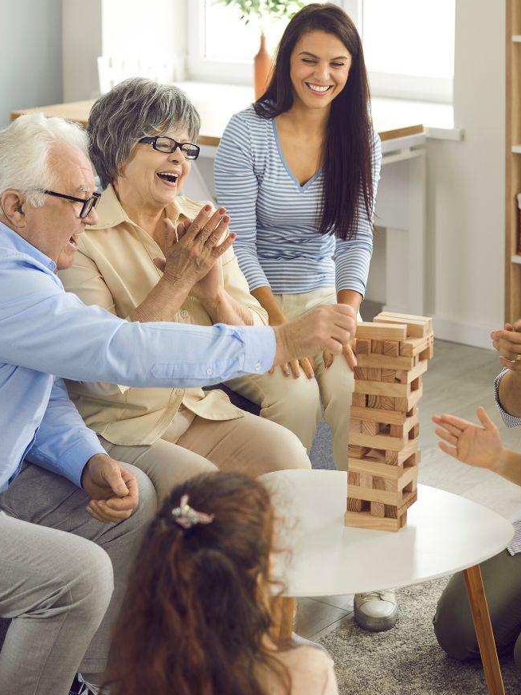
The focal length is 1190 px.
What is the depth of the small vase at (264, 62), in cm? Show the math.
Edges: (262, 33), (262, 96)
Physical span ≈ 22.7 cm
Span in pixels = 96 - 33 = 63 px
Distance = focal length * physical span / span in pixels = 1190 * 22.7 / 63 = 428.8 cm
